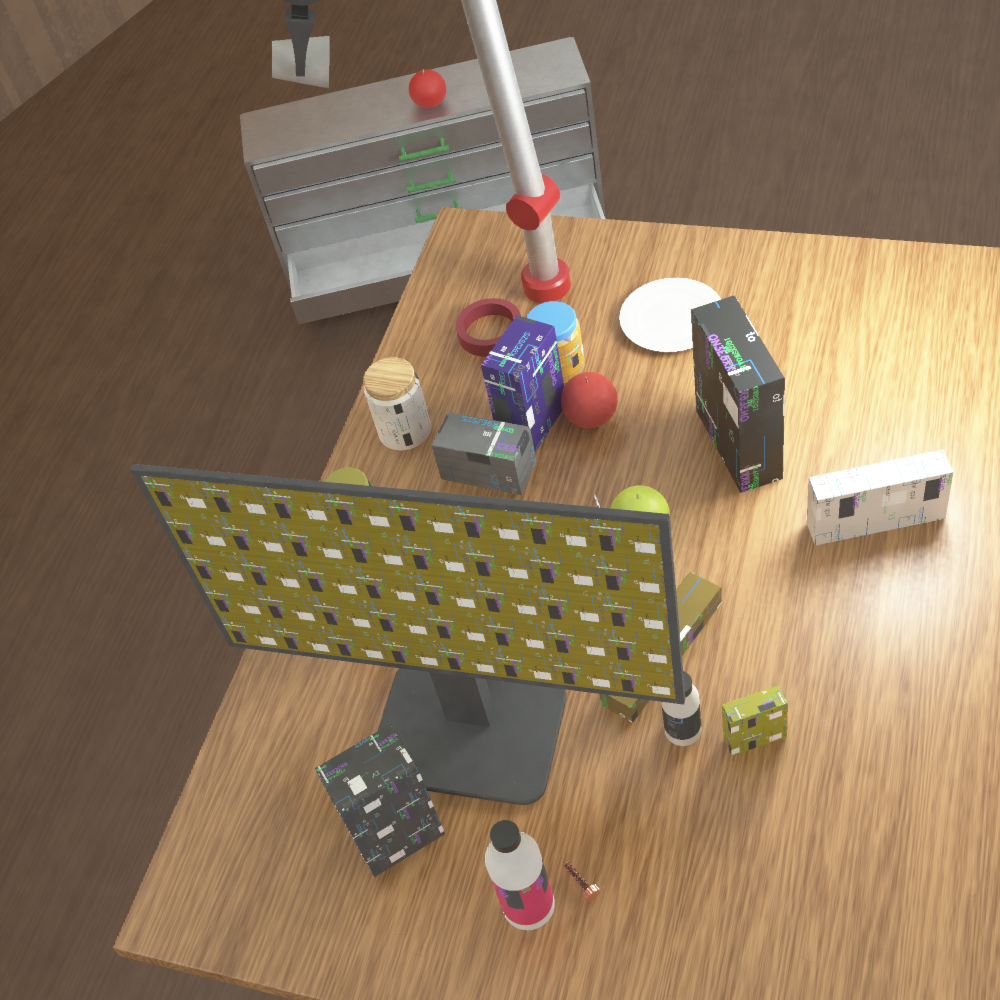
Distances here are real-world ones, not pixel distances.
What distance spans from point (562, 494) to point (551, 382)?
15.8cm

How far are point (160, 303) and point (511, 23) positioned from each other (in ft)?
4.07

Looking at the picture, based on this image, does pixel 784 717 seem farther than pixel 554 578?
Yes

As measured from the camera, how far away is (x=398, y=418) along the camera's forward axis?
1925 mm

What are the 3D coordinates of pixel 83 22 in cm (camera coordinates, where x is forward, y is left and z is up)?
(384.4, 115.1, 132.0)

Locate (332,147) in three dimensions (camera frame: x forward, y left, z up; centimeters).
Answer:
(290.5, 35.0, 73.6)

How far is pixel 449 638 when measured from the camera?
4.950 ft

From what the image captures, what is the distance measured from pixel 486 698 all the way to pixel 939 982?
57.8 centimetres

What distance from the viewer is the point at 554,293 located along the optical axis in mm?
2109

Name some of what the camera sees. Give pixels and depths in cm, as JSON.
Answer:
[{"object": "jar", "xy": [397, 403], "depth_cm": 190.3}, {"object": "bottle", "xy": [519, 876], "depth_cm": 142.2}]

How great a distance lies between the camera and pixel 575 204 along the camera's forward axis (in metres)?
3.04

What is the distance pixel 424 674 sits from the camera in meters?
1.74

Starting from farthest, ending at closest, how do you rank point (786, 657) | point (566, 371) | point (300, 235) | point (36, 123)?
point (36, 123)
point (300, 235)
point (566, 371)
point (786, 657)

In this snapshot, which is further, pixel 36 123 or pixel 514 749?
pixel 36 123

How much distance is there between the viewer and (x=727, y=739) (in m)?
1.61

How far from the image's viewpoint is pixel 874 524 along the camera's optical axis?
1.76 m

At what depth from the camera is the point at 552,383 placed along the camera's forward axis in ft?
6.31

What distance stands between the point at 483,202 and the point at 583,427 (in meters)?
1.15
